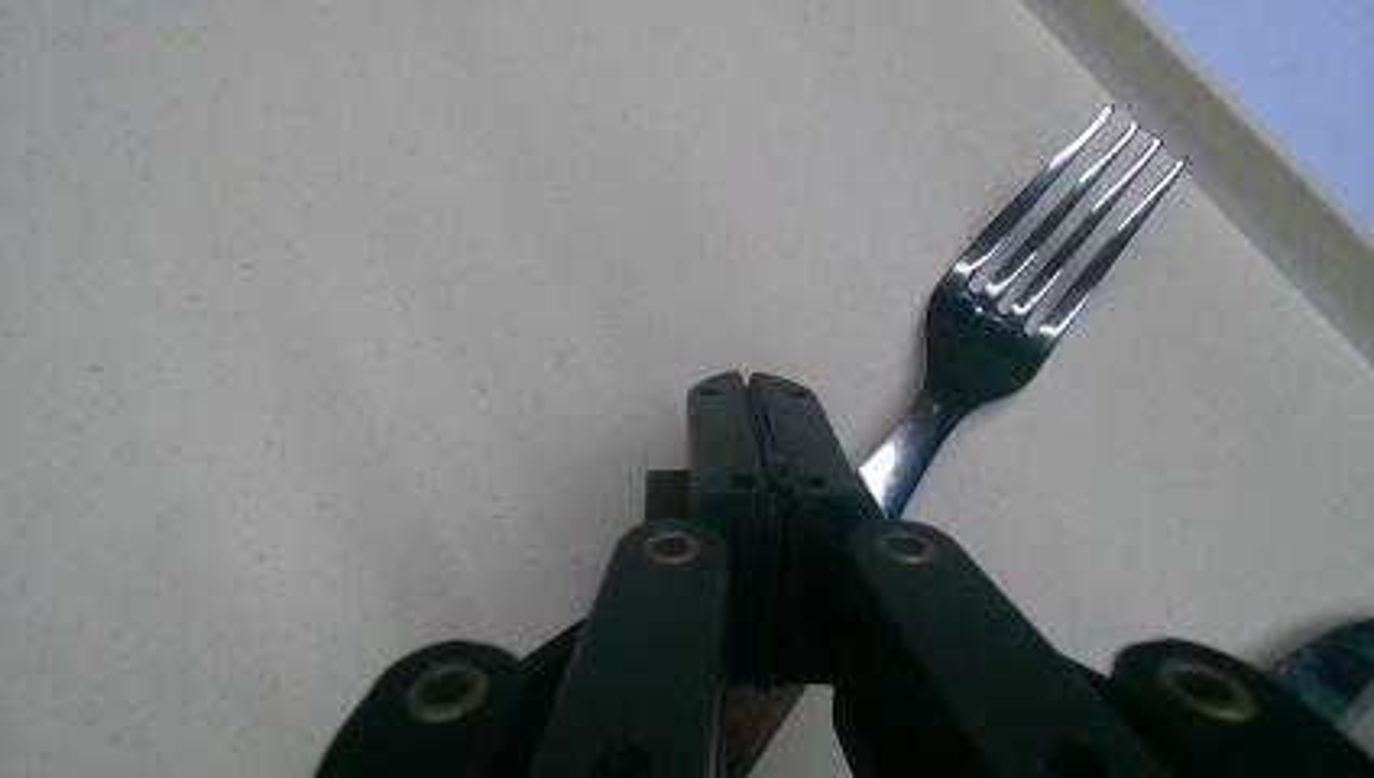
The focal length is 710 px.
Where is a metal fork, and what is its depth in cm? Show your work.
Position in the image: (986, 345)
Edge pixels: (946, 273), (1051, 349)
Span in the image = √((1051 - 946)² + (349 - 273)²) = 130 px
Real span ≈ 2.4 cm
Distance = focal length × real span / span in the image = 710 × 2.4 / 130 = 13.1 cm
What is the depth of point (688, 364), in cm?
11.9
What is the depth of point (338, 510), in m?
0.101
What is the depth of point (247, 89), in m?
0.125
